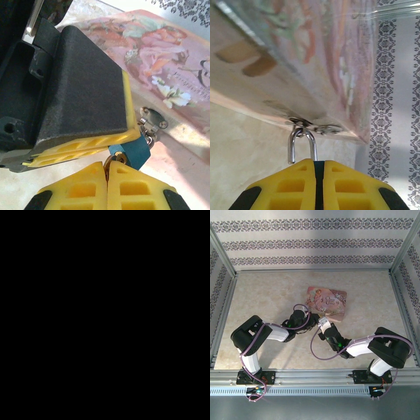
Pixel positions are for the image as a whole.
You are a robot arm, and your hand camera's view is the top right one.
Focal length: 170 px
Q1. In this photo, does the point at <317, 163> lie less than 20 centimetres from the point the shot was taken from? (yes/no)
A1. yes

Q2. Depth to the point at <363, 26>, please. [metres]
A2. Estimated at 0.141 metres.

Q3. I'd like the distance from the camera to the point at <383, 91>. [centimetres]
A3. 63.0 centimetres.

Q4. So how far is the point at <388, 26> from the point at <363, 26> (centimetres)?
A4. roughly 61.1 centimetres

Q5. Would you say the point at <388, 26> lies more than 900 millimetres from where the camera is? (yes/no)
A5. no

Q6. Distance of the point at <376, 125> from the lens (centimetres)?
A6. Roughly 62.5 centimetres from the viewpoint.

